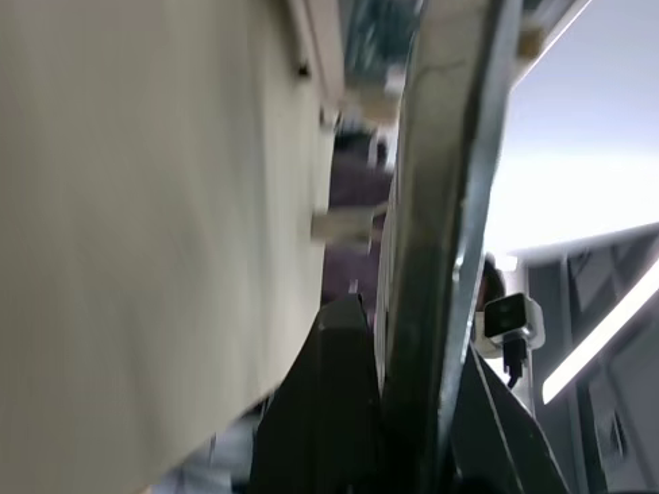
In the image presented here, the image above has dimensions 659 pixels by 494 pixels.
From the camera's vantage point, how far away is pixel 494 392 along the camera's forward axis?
0.068 metres

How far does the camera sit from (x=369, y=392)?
0.216ft

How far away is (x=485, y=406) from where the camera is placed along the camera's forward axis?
0.066 metres

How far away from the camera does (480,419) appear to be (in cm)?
6.5

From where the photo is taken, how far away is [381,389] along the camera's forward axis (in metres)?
0.064

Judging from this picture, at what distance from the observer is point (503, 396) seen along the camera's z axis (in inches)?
2.68
